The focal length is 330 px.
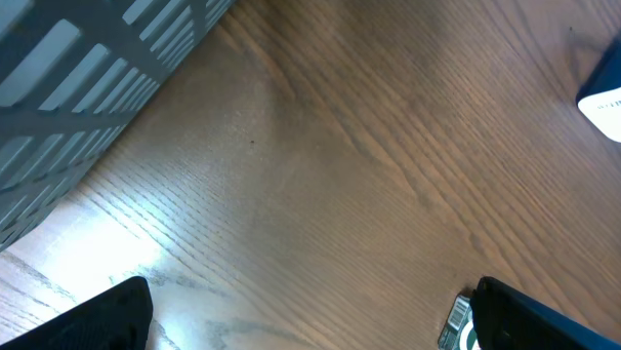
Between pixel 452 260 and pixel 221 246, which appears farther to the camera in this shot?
pixel 452 260

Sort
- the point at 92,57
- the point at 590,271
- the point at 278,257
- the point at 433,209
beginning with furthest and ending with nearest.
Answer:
the point at 590,271, the point at 433,209, the point at 278,257, the point at 92,57

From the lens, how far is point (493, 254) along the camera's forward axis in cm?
37.2

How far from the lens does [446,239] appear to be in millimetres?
355

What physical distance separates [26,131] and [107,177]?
166 mm

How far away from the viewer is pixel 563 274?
0.40 meters

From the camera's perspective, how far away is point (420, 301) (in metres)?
0.36

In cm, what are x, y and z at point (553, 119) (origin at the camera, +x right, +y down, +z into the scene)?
(27.3, -6.2, 37.2)

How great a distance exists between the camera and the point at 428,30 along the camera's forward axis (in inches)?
12.79

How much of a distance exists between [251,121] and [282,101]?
0.03 meters

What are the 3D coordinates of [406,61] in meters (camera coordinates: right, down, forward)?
(0.093, -0.110, 0.323)

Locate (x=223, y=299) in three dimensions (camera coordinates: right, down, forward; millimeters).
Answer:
(-80, 115, 305)

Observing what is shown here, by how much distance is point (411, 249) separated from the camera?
34.6 centimetres

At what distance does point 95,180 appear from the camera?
269 millimetres

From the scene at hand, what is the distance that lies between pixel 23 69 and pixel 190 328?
271 millimetres

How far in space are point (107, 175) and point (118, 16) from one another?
19.2 centimetres

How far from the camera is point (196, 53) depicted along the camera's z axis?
0.28 m

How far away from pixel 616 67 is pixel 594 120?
6.0cm

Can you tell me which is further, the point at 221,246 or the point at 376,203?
the point at 376,203

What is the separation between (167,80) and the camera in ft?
0.90

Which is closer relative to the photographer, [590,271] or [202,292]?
[202,292]

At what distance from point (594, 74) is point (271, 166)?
38.4 cm

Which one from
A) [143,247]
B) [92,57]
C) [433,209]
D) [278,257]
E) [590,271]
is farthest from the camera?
[590,271]
